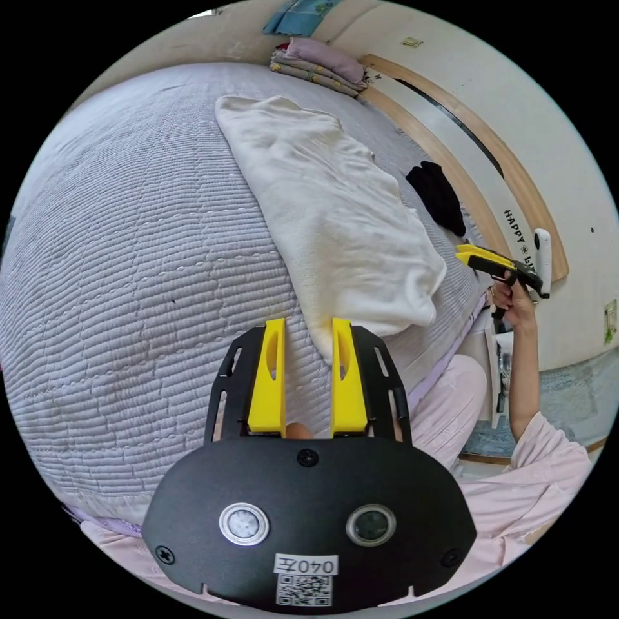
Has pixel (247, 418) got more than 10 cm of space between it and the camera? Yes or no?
No.
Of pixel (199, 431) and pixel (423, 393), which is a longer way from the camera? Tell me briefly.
The farther one is pixel (423, 393).
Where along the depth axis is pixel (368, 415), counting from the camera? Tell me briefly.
The depth is 6.4 cm.
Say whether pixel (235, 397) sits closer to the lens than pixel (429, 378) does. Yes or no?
Yes.
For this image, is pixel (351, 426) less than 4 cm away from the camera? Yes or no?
No.
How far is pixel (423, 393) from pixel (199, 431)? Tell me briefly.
31.9 cm or so.
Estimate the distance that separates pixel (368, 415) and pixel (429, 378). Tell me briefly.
About 29.0 cm apart.
